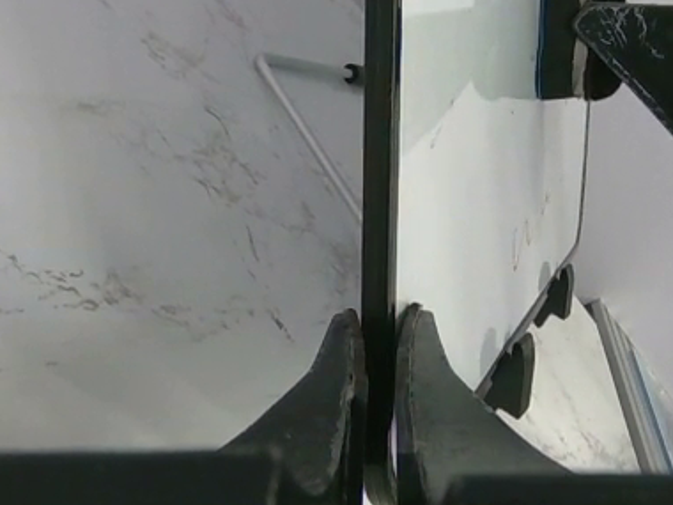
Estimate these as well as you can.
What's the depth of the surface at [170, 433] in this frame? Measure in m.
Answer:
0.168 m.
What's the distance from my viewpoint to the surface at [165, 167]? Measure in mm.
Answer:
213 mm.
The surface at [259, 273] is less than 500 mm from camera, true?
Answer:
Yes.
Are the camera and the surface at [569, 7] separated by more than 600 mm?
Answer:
No.
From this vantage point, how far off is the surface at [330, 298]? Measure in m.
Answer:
0.258 m.
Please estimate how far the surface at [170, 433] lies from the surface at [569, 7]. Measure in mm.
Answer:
213 mm.
